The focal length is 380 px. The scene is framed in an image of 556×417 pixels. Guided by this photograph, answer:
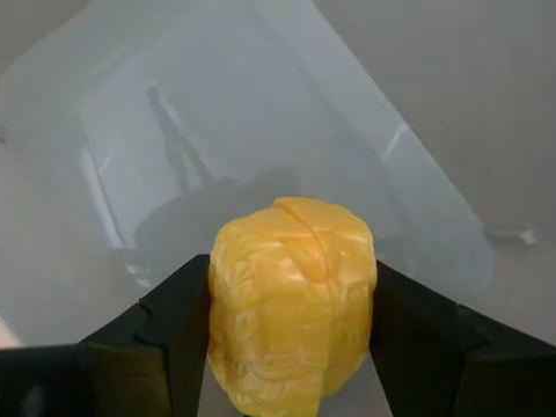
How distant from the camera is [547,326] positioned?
14.1 cm

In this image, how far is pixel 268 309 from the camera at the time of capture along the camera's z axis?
7.9 cm

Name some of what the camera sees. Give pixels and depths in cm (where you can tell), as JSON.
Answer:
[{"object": "clear box", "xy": [233, 129]}, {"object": "yellow produce", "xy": [290, 304], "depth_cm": 7.9}]

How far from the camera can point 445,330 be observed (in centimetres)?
6.6

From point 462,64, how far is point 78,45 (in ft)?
0.462

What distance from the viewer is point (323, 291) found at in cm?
8.0

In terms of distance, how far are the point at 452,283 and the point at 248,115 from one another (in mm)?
97

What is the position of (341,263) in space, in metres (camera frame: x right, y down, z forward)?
(0.014, 0.012, 0.083)

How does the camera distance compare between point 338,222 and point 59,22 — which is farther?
point 59,22

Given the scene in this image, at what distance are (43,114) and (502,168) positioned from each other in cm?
16.8

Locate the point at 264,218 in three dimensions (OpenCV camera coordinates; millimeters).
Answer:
(-3, 2, 90)

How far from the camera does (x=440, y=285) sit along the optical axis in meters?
0.140

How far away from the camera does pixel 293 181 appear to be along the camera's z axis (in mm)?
137

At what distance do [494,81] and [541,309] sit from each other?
0.281ft

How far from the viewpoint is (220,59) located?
0.136 meters

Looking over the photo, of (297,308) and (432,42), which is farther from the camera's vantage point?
(432,42)

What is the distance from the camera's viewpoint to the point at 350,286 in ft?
0.274

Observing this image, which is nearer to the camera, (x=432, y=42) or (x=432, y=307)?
(x=432, y=307)
